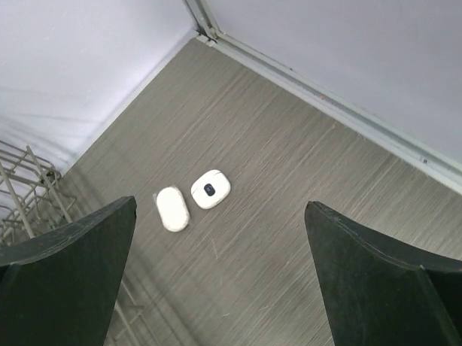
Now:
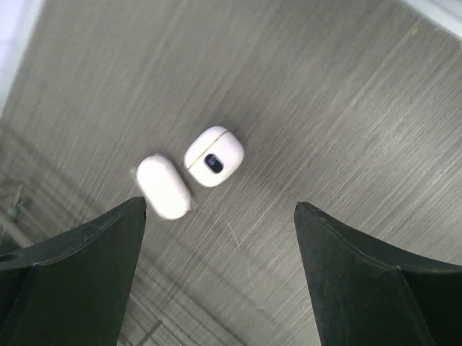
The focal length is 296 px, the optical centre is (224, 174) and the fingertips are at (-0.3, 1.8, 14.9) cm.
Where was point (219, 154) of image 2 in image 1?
[213, 185]
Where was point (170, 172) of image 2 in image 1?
[179, 197]
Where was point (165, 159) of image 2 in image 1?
[178, 189]
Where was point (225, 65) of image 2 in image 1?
[227, 139]
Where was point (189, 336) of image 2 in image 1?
out of view
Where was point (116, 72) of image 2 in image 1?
[161, 139]
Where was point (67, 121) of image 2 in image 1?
[119, 167]
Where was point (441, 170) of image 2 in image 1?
[355, 204]
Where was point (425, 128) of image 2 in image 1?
[343, 178]
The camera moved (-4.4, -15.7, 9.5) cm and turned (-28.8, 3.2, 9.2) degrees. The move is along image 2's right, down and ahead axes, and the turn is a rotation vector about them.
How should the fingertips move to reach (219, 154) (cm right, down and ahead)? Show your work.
Same point in image 1: (213, 185)
Lens distortion: small
Without the rotation = (213, 185) rotated by (28.8, -3.2, -9.2) degrees = (183, 29)
Parallax in y = 29 - 154 = -125 px
Pixels from centre = 29 - 174 = -145 px
Depth = (focal length · move down - pixels from centre · move ahead) / parallax = (296 · (-15.7) - (-145) · 9.5) / (-125) = (-4647.2 - (-1377.5)) / (-125) = -3269.7 / (-125) = 26.2 cm
Right of the camera = (x - centre x) · depth / focal length = (219 - 224) · 26.2 / 296 = -0.4 cm
Down from the camera = (y - centre y) · depth / focal length = (154 - 174) · 26.2 / 296 = -1.8 cm
From the fingertips = (right, down, depth) - fingertips = (-0.4, -1.8, 26.2) - (-0.3, 1.8, 14.9) = (-0.1, -3.6, 11.3) cm
Would the fingertips close on that exact spot? no
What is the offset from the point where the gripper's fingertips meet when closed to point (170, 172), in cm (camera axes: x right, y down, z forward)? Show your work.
Same point in image 1: (179, 197)
Lens distortion: small
Without the rotation = (179, 197) rotated by (28.8, -3.2, -9.2) degrees = (149, 50)
Parallax in y = 50 - 172 = -122 px
Pixels from centre = 50 - 174 = -124 px
Depth = (focal length · move down - pixels from centre · move ahead) / parallax = (296 · (-15.7) - (-124) · 9.5) / (-122) = (-4647.2 - (-1178)) / (-122) = -3469.2 / (-122) = 28.4 cm
Right of the camera = (x - centre x) · depth / focal length = (170 - 224) · 28.4 / 296 = -5.2 cm
Down from the camera = (y - centre y) · depth / focal length = (172 - 174) · 28.4 / 296 = -0.2 cm
From the fingertips = (right, down, depth) - fingertips = (-5.2, -0.2, 28.4) - (-0.3, 1.8, 14.9) = (-4.9, -2.0, 13.5) cm
Would the fingertips close on that exact spot? no
